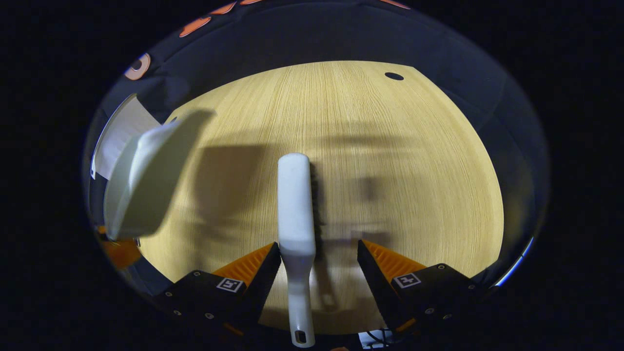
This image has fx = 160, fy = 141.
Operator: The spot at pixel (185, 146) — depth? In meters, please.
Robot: Its depth is about 0.292 meters.
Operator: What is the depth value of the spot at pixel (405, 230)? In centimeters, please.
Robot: Roughly 16.0 centimeters from the viewpoint.
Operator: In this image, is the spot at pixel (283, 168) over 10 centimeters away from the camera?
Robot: yes
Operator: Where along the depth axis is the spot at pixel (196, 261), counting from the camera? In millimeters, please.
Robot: I'd estimate 173 millimeters.
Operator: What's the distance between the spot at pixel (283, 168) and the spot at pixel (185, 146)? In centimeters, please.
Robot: 33.3 centimeters or so.
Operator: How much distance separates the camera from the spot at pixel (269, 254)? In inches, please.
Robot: Maybe 4.8 inches.
